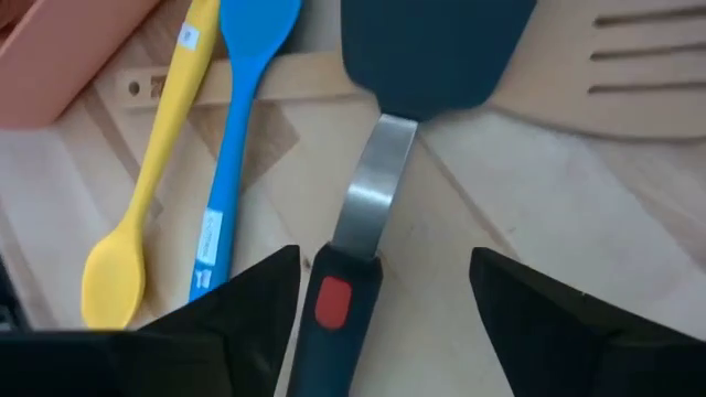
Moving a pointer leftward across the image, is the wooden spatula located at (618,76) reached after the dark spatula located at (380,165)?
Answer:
no
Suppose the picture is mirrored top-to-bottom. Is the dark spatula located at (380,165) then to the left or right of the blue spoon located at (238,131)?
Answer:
right
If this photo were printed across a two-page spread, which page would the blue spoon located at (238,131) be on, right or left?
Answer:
left
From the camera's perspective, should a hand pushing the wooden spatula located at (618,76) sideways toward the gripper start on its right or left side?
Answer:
right
